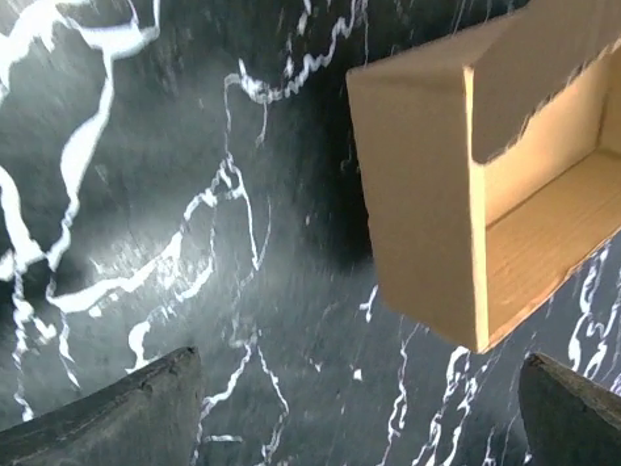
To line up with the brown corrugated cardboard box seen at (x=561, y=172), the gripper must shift right.
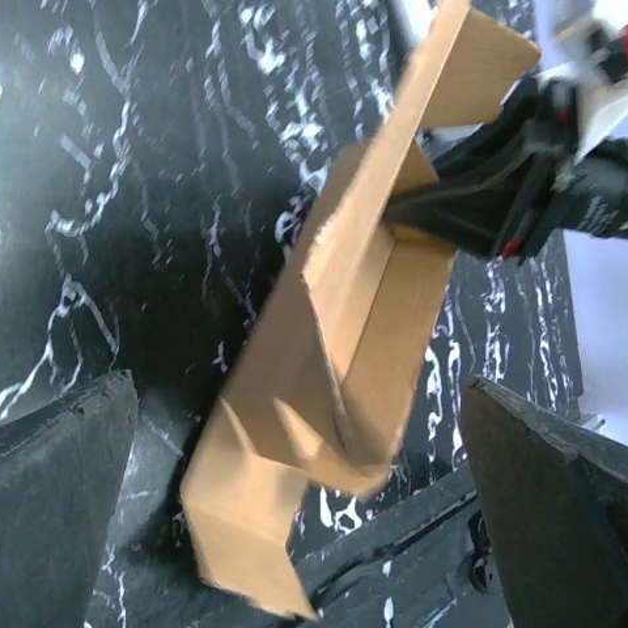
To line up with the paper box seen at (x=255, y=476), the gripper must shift left.
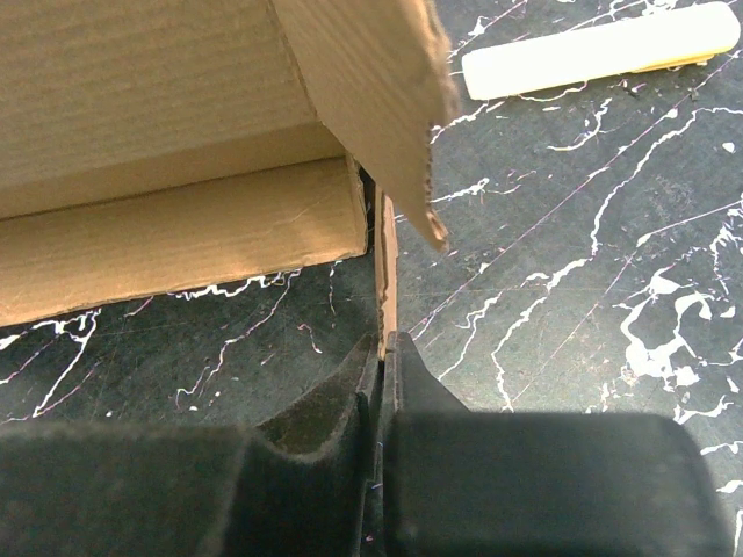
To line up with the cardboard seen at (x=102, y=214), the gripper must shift left.
